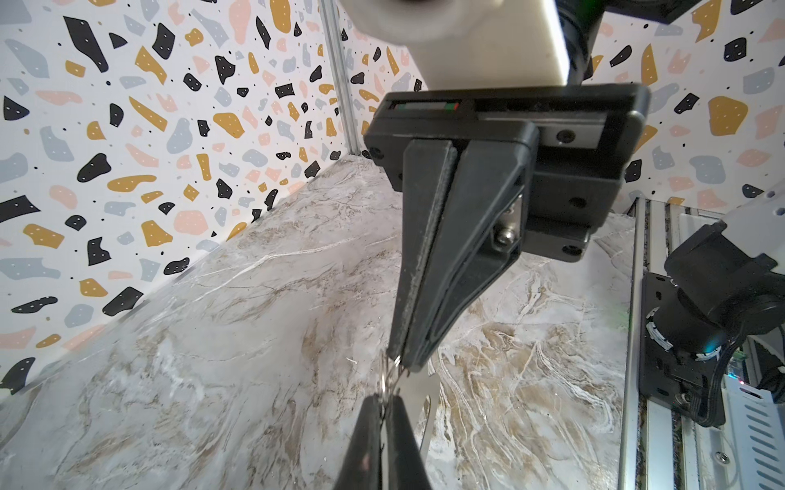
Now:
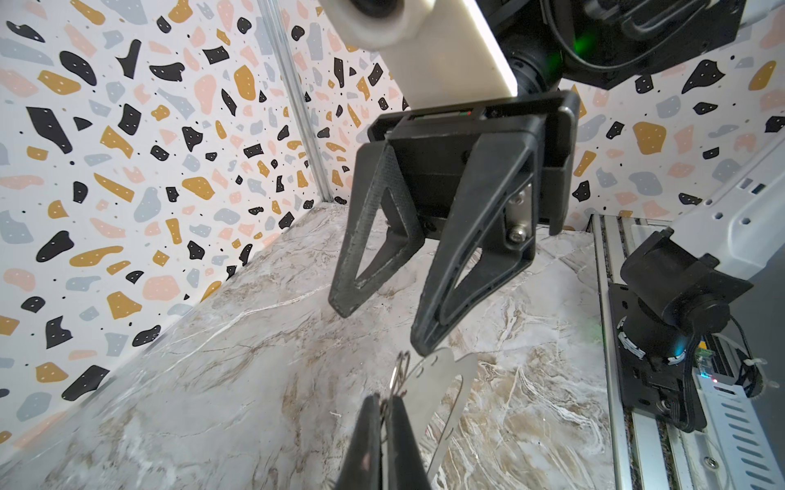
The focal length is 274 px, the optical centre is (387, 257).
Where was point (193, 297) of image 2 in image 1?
[220, 234]
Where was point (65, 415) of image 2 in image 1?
[106, 328]
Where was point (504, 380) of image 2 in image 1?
[520, 352]
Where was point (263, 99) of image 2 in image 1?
[298, 33]
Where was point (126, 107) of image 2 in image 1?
[161, 27]
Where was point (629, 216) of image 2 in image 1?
[678, 204]
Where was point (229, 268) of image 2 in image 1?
[255, 211]
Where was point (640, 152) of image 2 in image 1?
[709, 133]
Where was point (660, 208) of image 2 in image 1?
[717, 198]
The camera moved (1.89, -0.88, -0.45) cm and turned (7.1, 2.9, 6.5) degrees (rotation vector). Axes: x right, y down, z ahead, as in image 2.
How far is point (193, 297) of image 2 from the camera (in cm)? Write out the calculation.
Same point in image 1: (220, 234)
Lens distortion: small
Without the rotation = (220, 234) rotated by (-7.1, -2.9, -6.5) degrees = (200, 288)
Parallax in y = 288 - 297 = -9 px, too small to triangulate
Estimated depth ≈ 60.8 cm
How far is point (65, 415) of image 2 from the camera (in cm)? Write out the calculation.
Same point in image 1: (106, 328)
Lens distortion: small, but non-square pixels can throw off triangulation
Estimated depth ≈ 44.2 cm
